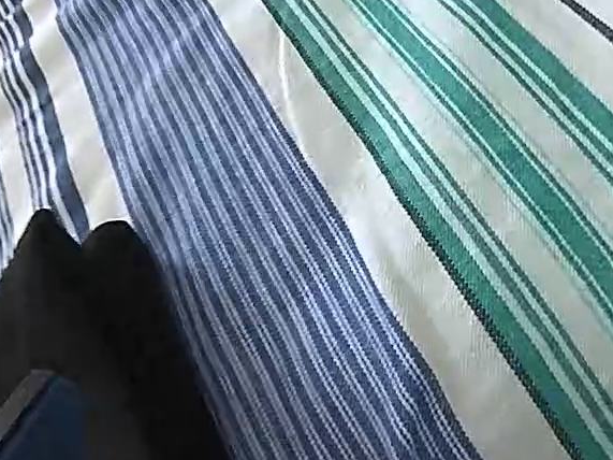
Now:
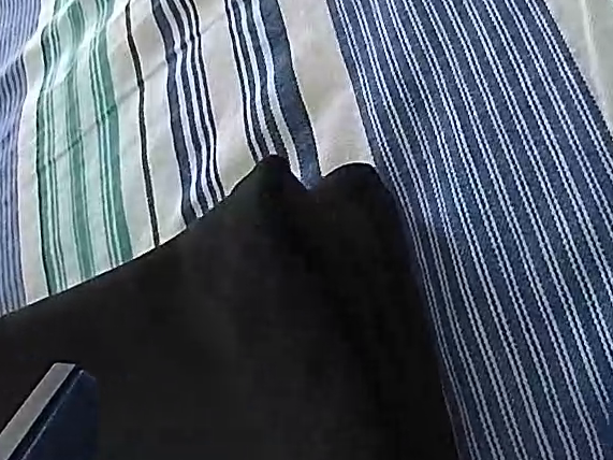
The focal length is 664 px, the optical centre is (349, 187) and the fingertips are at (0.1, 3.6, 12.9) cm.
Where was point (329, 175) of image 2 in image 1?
[93, 236]
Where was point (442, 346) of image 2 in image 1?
[197, 358]
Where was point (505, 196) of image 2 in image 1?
[231, 227]
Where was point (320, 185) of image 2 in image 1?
[86, 244]
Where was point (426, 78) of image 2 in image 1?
[168, 151]
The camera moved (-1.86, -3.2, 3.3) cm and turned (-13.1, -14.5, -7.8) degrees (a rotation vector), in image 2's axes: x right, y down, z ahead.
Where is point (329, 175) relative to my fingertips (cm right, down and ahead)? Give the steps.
Same point in image 1: (93, 236)
Lens distortion: large, but it mostly cancels out here
Without the rotation = (93, 236) rotated by (13.1, 14.5, 7.8) degrees = (276, 62)
Disparity in y = 62 − 175 = -113 px
Pixels from centre = 62 − 187 = -125 px
Depth = (focal length × move down − pixels from centre × move ahead) / disparity = (664 × (-3.2) − (-125) × 3.3) / (-113) = (-2124.8 − (-412.5)) / (-113) = -1712.3 / (-113) = 15.2 cm
Right of the camera = (x − centre x) × depth / focal length = (329 − 349) × 15.2 / 664 = -0.5 cm
Down from the camera = (y − centre y) × depth / focal length = (175 − 187) × 15.2 / 664 = -0.3 cm
From the fingertips = (right, down, depth) − fingertips = (-0.5, -0.3, 15.2) − (0.1, 3.6, 12.9) = (-0.6, -3.9, 2.3) cm
Would closing now pinch that exact spot? no
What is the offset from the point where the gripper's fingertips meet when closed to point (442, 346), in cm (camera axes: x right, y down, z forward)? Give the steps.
Same point in image 1: (197, 358)
Lens distortion: small
Without the rotation = (197, 358) rotated by (13.1, 14.5, 7.8) degrees = (359, 190)
Disparity in y = 190 − 346 = -156 px
Pixels from centre = 190 − 187 = 3 px
Depth = (focal length × move down − pixels from centre × move ahead) / disparity = (664 × (-3.2) − 3 × 3.3) / (-156) = (-2124.8 − 9.9) / (-156) = -2134.7 / (-156) = 13.7 cm
Right of the camera = (x − centre x) × depth / focal length = (442 − 349) × 13.7 / 664 = 1.9 cm
Down from the camera = (y − centre y) × depth / focal length = (346 − 187) × 13.7 / 664 = 3.3 cm
From the fingertips = (right, down, depth) − fingertips = (1.9, 3.3, 13.7) − (0.1, 3.6, 12.9) = (1.8, -0.3, 0.8) cm
Would closing now pinch that exact spot? maybe
